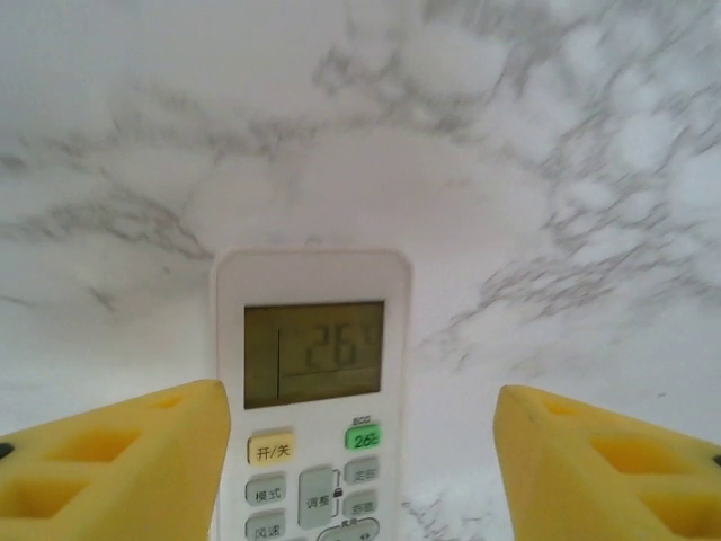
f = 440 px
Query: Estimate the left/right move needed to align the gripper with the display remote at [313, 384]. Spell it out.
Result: left thirteen millimetres
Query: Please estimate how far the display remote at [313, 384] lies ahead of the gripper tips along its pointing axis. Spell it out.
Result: eighteen millimetres
